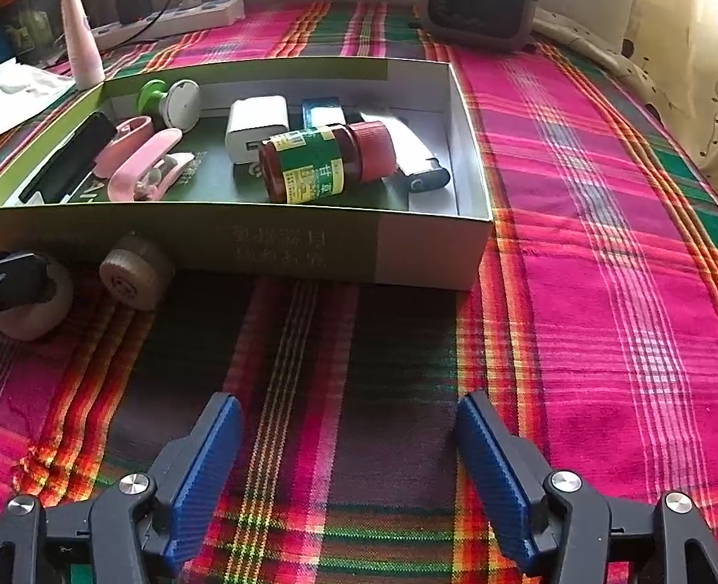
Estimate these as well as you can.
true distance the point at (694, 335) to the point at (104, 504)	8.5 inches.
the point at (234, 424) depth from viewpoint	4.3 inches.
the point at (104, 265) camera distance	5.1 inches.
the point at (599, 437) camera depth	4.5 inches.
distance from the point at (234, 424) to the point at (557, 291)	5.1 inches.
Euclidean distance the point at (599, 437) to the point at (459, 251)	3.2 inches.
